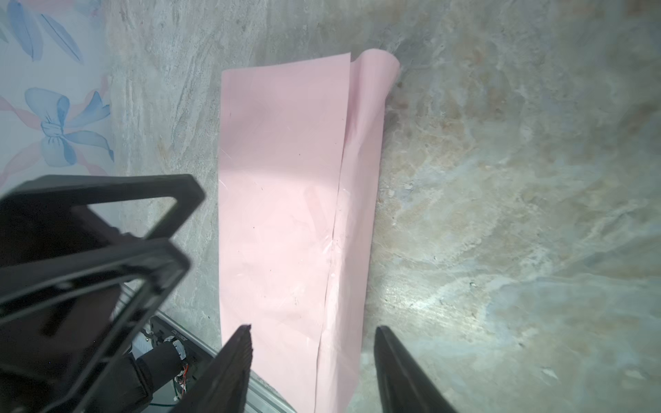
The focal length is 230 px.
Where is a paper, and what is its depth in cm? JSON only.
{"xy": [301, 112], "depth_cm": 16.8}
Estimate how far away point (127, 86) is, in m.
0.45
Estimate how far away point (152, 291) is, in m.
0.09
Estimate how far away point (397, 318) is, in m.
0.23
